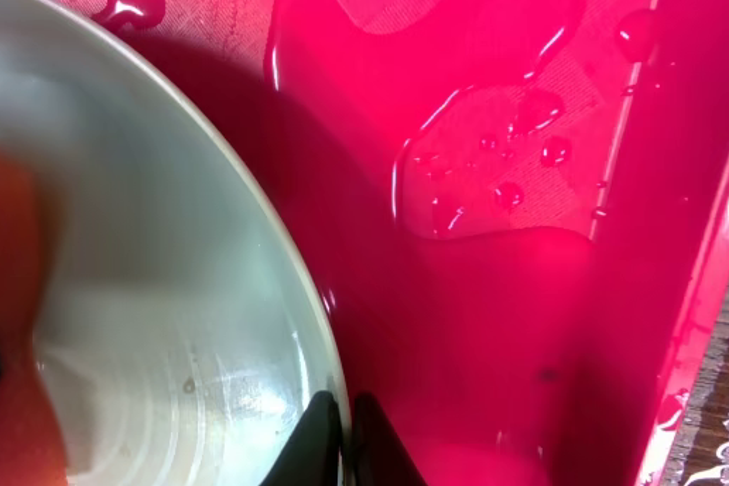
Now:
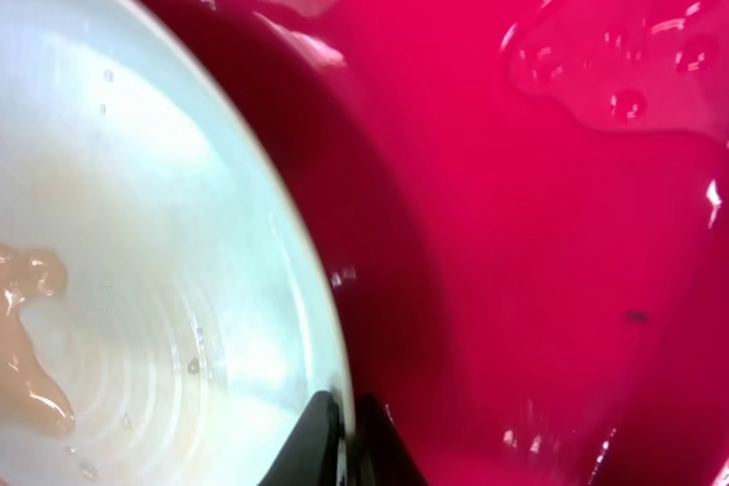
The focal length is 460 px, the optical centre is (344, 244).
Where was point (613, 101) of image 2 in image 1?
[498, 192]
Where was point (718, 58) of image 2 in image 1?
[573, 154]
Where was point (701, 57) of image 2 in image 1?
[562, 152]
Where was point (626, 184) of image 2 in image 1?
[519, 260]
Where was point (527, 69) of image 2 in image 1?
[423, 172]
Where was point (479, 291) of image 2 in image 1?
[412, 361]
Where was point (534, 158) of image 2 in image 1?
[440, 245]
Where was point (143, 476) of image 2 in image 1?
out of view
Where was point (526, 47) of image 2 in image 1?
[420, 155]
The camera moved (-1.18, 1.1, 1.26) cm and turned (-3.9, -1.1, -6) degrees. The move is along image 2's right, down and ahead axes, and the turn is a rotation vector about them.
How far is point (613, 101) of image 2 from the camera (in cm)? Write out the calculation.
Same point in image 1: (498, 192)
Lens distortion: small
With the camera's turn undone = (498, 192) rotated by (3.9, 1.1, 6) degrees = (516, 177)
Parallax in x = 516 - 613 = -97 px
Pixels from centre = 516 - 344 = 172 px
Depth = (focal length * move right - pixels from centre * move ahead) / parallax = (460 * (-1.18) - 172 * 1.26) / (-97) = (-542.8 - 216.72) / (-97) = -759.52 / (-97) = 7.8 cm
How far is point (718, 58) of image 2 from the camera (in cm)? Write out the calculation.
Same point in image 1: (573, 154)
Lens distortion: small
With the camera's turn undone = (573, 154) rotated by (3.9, 1.1, 6) degrees = (598, 146)
Parallax in x = 598 - 718 = -120 px
Pixels from centre = 598 - 344 = 254 px
Depth = (focal length * move right - pixels from centre * move ahead) / parallax = (460 * (-1.18) - 254 * 1.26) / (-120) = (-542.8 - 320.04) / (-120) = -862.84 / (-120) = 7.2 cm
